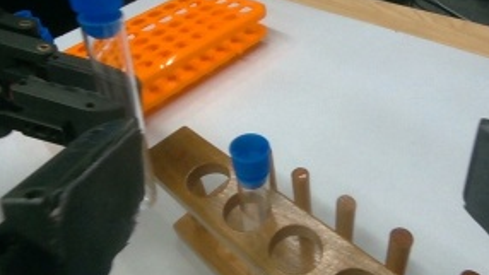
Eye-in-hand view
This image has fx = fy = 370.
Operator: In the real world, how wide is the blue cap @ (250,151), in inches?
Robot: about 0.5in
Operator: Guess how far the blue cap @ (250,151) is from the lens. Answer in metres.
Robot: about 0.149m
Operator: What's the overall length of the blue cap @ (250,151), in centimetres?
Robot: about 2.2cm
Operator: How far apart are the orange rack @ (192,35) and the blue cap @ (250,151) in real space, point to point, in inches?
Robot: about 10.7in
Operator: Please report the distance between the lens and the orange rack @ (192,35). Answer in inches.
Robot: about 15.5in
